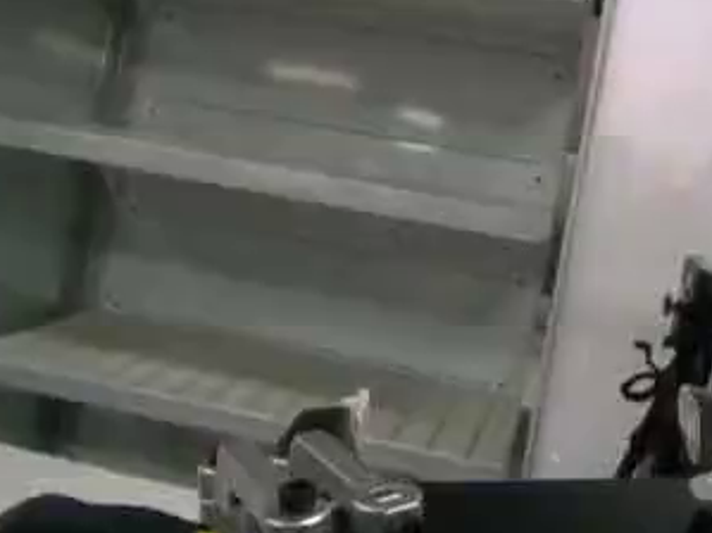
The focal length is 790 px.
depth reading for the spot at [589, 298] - 157 centimeters.
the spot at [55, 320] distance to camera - 161 centimeters.
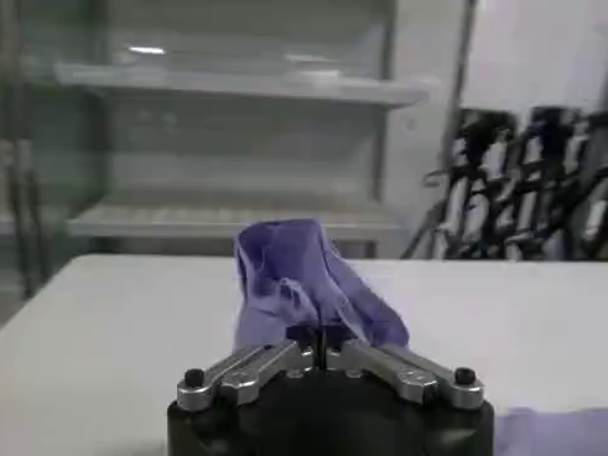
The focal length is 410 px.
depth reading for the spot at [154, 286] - 57 centimeters.
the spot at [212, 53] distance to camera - 130 centimeters.
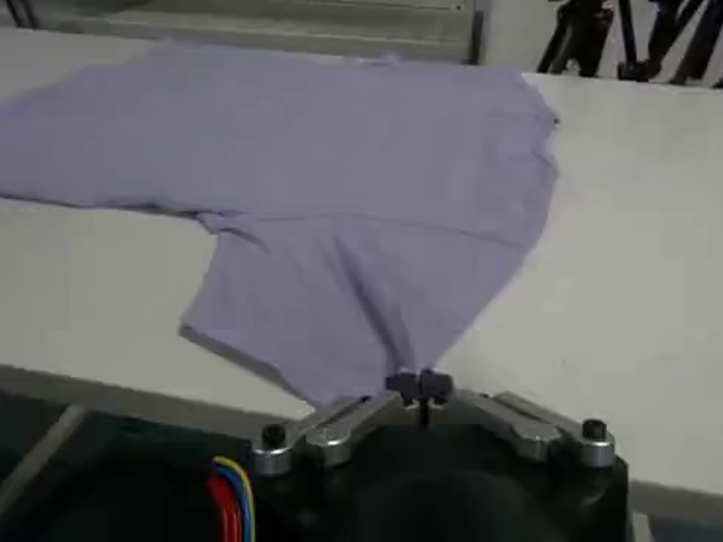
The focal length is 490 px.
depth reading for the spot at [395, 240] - 32 centimeters.
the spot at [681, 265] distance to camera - 30 centimeters.
